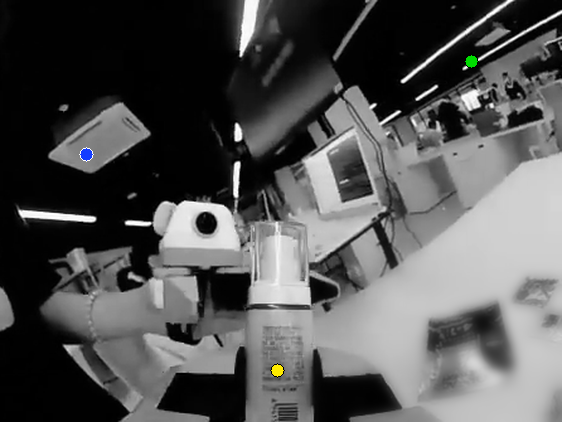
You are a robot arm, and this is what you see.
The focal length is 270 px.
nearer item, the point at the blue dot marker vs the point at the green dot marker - The point at the blue dot marker
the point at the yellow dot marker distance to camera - 92 millimetres
